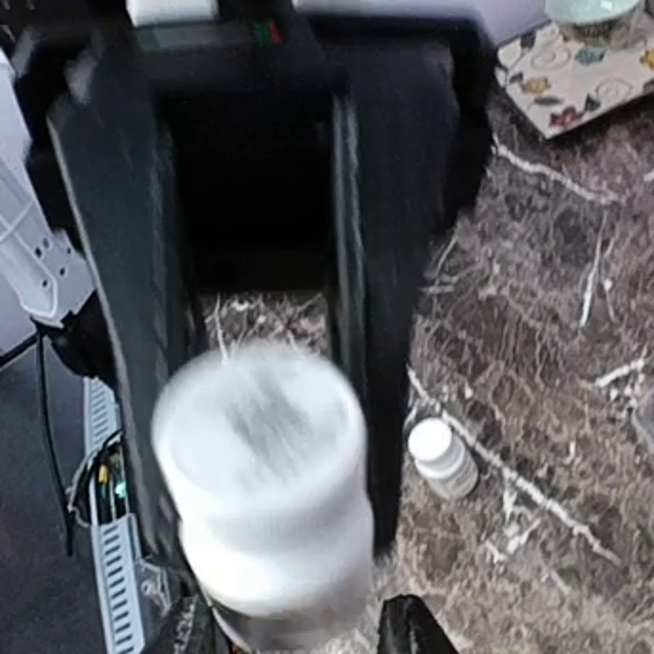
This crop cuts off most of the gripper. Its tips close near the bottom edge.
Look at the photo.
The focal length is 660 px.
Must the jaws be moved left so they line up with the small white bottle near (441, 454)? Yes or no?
no
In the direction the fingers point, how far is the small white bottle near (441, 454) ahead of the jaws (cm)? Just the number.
24.2
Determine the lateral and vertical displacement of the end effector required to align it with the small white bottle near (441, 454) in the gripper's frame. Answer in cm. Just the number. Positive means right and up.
(8.8, -16.7)
